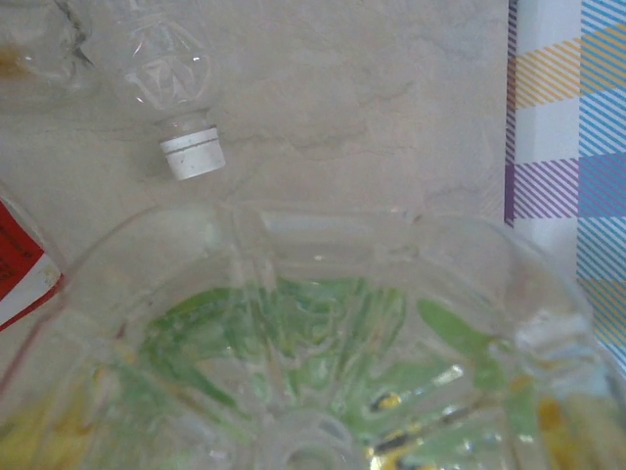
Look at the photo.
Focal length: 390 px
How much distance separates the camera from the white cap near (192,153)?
~20 cm.
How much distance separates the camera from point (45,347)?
~20 cm.
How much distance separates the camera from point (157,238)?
~23 cm.
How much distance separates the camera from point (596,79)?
~54 cm.
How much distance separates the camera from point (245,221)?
~27 cm.
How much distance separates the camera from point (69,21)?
~17 cm.
